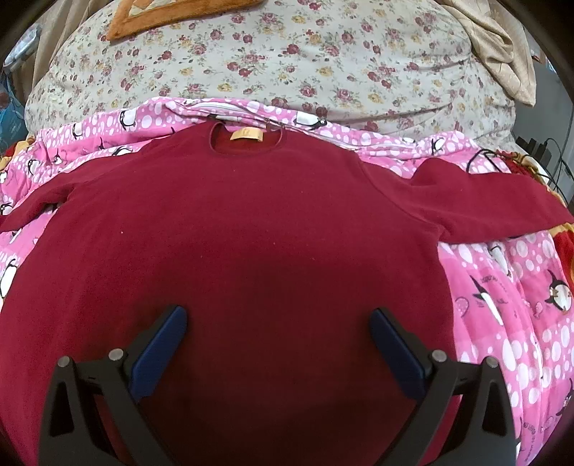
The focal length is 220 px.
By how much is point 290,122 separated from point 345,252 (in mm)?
248

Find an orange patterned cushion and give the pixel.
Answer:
(172, 18)

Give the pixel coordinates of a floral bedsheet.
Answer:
(287, 53)

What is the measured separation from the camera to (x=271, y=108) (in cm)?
28.1

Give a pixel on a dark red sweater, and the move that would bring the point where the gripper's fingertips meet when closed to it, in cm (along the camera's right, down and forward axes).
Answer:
[250, 214], offset (-2.0, -5.8, 2.5)

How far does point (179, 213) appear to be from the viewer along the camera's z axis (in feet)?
0.498

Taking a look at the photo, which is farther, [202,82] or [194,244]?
[202,82]

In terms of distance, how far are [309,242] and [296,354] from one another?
0.227 feet

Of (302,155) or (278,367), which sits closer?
(278,367)

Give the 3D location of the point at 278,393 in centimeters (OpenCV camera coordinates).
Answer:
(0.0, 6.5, 8.0)

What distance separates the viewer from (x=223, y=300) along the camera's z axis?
10.7 cm

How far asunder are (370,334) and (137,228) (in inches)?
6.48

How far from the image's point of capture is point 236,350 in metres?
0.091

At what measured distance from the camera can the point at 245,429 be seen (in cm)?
7.0

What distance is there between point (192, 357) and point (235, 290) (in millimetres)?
42

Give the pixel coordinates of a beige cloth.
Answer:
(502, 47)

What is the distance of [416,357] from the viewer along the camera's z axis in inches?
2.44

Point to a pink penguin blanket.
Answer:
(502, 286)

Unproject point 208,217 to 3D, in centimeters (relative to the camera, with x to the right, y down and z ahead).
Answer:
(-4.9, -1.9, 15.0)

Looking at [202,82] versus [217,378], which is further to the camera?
[202,82]

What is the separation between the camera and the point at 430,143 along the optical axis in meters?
0.283

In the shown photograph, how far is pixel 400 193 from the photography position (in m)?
0.188
